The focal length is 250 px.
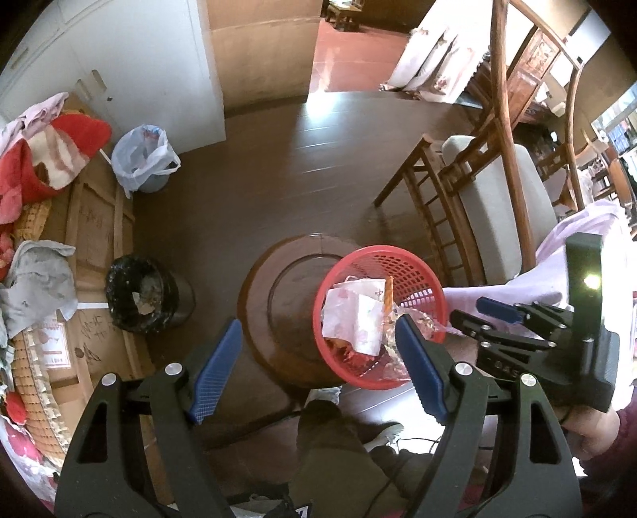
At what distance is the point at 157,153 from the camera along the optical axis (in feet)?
2.29

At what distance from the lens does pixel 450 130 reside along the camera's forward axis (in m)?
1.29

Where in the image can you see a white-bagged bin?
[145,159]

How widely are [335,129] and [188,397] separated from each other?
1299 millimetres

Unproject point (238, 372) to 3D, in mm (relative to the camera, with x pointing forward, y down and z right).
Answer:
(792, 430, -295)

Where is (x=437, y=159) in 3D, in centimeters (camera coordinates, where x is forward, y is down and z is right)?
(60.7, -27.2, 33.9)

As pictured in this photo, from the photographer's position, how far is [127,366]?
0.54m

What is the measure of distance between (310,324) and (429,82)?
182.3 centimetres

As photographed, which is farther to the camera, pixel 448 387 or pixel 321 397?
pixel 321 397

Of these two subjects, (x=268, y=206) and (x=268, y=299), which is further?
(x=268, y=206)

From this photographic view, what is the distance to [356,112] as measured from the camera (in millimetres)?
1221

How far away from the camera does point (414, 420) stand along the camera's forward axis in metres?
0.81

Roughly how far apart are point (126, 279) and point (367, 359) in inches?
30.62

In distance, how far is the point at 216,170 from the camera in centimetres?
97.5

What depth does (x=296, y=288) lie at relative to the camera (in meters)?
0.50

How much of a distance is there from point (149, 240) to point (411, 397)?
127.0cm

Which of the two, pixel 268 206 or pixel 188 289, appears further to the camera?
pixel 268 206

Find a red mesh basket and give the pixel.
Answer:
[378, 255]

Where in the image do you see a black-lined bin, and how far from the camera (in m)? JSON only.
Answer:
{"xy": [135, 295], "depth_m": 0.693}

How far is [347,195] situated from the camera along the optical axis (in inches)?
40.55

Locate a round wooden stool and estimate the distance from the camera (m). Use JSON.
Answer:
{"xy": [279, 295], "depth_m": 0.491}
